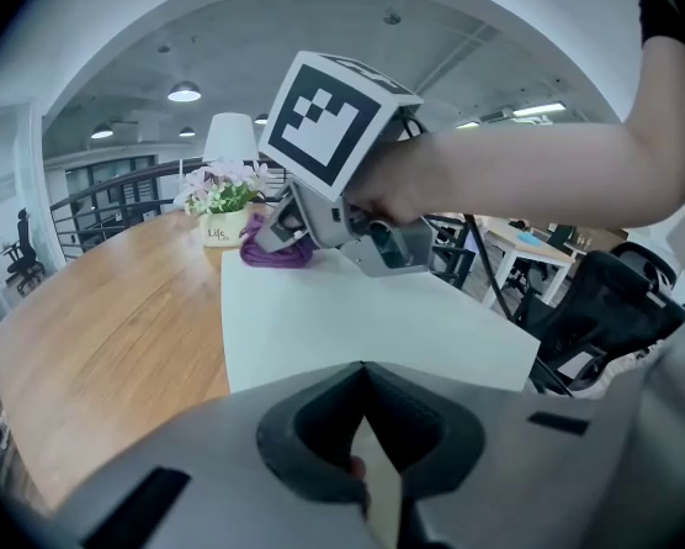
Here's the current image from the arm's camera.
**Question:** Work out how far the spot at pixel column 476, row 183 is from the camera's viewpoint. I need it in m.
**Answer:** 0.080 m

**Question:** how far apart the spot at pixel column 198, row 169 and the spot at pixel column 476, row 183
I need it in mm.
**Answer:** 445 mm

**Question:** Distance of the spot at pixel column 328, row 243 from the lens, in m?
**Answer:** 0.130 m

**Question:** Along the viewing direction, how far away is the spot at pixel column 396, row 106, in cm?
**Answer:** 6.1 cm

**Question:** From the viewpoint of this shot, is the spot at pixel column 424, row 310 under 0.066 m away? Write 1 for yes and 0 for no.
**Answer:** 0

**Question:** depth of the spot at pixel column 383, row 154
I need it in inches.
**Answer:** 4.1 in

